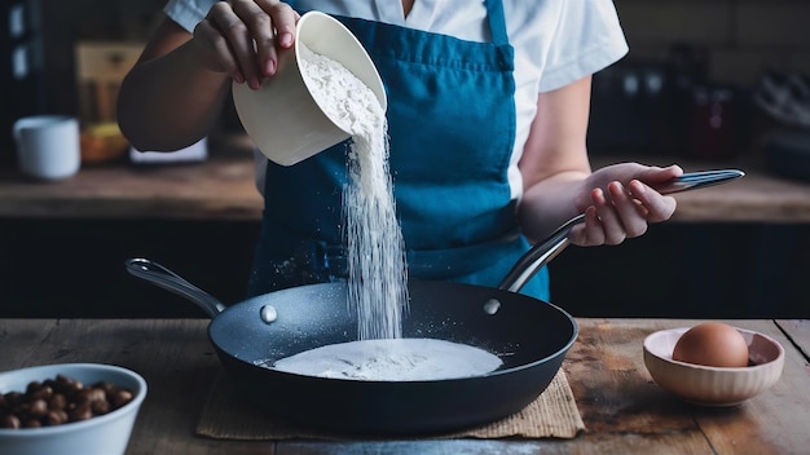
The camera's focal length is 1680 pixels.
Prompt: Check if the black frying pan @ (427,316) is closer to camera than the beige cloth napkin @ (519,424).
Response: no

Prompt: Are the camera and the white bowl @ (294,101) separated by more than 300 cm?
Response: no

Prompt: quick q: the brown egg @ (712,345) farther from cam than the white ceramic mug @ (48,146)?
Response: no

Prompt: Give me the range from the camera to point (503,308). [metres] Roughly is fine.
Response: ~1.46 m

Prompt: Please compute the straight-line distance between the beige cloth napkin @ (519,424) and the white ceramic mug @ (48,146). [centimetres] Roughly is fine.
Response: ~115 cm

